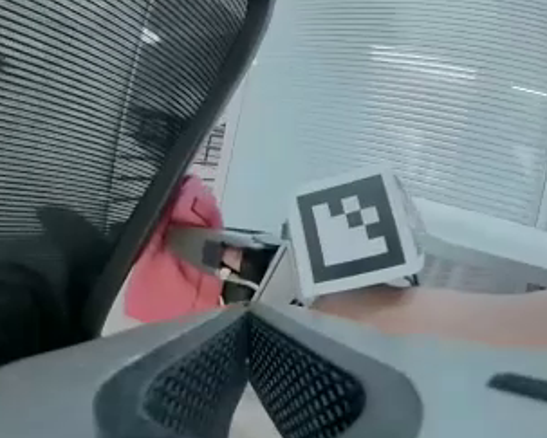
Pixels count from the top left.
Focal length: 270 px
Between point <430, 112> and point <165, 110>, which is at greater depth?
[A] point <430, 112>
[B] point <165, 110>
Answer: A
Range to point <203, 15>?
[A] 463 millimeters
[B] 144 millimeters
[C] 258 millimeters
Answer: B
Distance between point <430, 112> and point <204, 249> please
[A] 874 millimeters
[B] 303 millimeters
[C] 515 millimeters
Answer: A
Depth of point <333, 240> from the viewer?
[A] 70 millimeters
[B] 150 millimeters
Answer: B
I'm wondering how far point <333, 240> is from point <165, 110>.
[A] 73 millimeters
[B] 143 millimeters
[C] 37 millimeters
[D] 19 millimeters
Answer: B
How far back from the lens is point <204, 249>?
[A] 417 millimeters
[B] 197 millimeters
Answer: B
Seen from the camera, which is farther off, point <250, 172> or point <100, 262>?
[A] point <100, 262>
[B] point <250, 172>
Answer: B
